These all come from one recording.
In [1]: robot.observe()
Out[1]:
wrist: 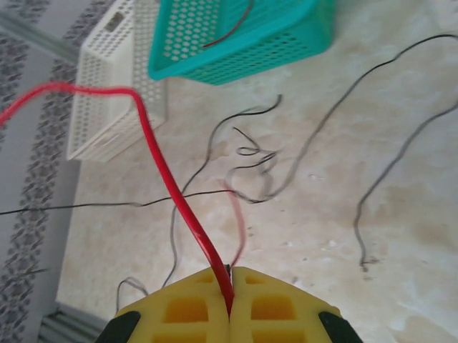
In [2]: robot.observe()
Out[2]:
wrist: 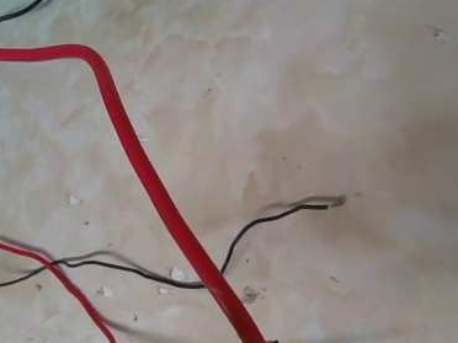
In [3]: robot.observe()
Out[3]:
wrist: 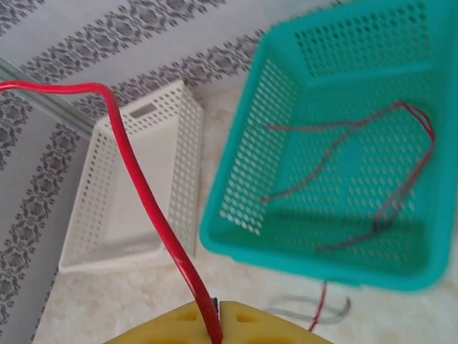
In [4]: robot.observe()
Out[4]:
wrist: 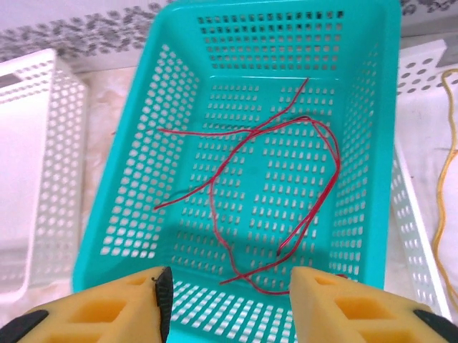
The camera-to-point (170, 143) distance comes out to 356 millimeters.
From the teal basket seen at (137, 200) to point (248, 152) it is 149 millimeters.
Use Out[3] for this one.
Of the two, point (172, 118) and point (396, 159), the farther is point (172, 118).
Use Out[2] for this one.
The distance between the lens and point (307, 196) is 192 millimeters.
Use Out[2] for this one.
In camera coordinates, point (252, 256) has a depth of 204 millimeters.
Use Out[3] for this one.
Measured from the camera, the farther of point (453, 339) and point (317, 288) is point (317, 288).
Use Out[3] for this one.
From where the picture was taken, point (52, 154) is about 822 millimeters away.
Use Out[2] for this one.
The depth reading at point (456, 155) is 161 millimeters.
